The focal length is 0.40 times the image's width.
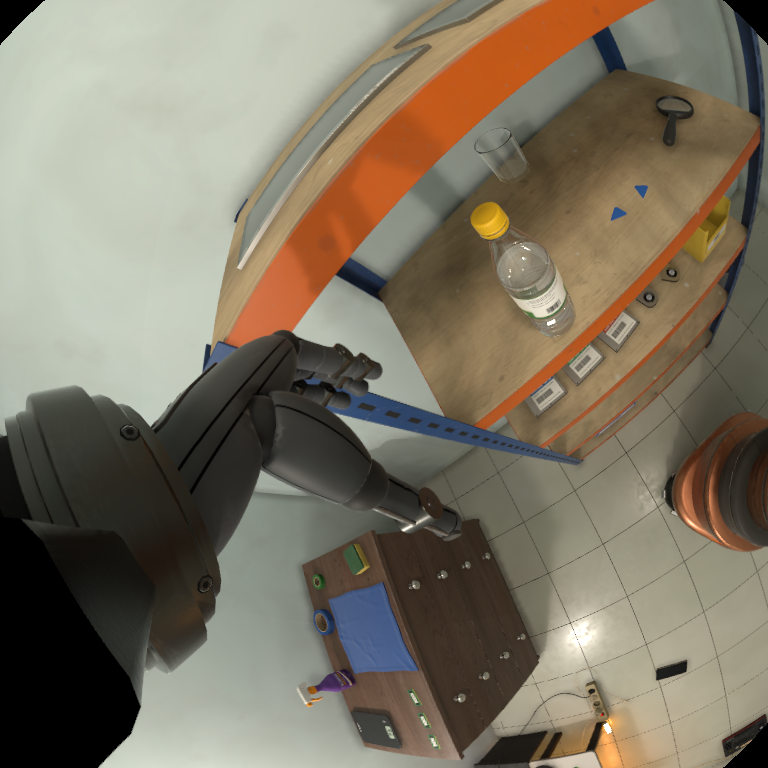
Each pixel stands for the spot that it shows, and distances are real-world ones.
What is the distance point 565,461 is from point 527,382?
2.647ft

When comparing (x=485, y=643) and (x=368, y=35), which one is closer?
(x=368, y=35)

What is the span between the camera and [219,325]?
0.735 feet

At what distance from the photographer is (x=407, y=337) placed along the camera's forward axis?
1.886ft

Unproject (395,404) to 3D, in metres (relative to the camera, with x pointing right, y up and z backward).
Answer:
(0.012, -0.021, -0.318)

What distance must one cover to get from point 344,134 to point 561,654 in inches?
73.85

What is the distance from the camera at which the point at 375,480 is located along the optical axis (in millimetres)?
92

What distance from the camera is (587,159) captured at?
36.4cm

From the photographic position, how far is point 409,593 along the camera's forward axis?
852 millimetres

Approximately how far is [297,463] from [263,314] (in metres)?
0.145

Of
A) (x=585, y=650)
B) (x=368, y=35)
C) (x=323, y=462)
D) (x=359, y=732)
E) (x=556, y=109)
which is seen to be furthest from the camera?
(x=585, y=650)

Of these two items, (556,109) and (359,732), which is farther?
(359,732)

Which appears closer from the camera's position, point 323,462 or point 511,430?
point 323,462

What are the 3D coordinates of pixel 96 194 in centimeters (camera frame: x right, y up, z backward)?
(-50.2, 33.1, -29.5)

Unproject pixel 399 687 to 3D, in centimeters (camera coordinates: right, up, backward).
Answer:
(5.0, -97.4, -64.9)

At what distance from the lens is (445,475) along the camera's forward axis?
1.720 metres

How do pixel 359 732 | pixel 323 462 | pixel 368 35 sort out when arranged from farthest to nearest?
pixel 359 732 → pixel 368 35 → pixel 323 462

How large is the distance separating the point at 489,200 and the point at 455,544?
1256 millimetres

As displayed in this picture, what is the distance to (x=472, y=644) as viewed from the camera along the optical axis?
82.1 cm

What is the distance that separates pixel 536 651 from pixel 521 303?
1693 millimetres

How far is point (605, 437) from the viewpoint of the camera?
107.5 centimetres

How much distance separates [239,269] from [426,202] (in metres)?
0.467

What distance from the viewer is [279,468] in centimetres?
7.7
